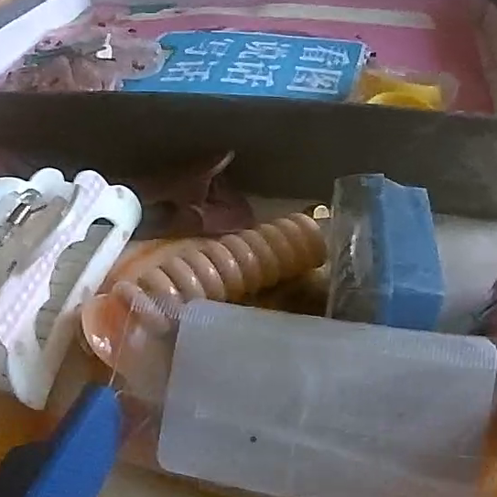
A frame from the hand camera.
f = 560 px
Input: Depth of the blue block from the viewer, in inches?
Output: 4.9 inches
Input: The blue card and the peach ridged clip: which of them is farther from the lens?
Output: the blue card
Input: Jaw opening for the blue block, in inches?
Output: 1.0 inches
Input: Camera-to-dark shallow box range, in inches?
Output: 7.2 inches
